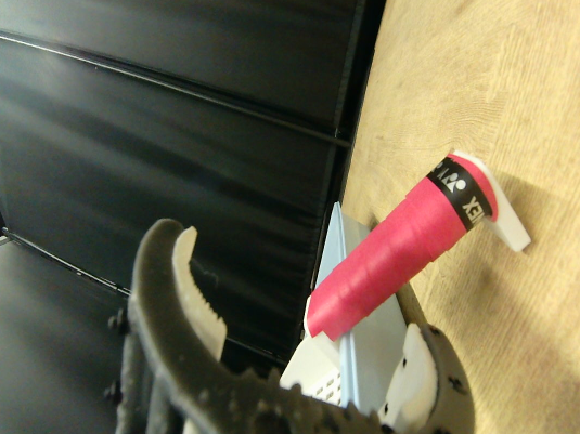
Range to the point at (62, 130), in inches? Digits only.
29.3
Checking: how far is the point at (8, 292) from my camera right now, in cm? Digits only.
82.0
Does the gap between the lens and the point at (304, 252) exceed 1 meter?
No
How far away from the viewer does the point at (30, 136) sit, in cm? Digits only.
76.7
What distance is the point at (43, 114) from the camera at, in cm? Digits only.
74.3
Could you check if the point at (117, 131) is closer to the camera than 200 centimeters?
Yes
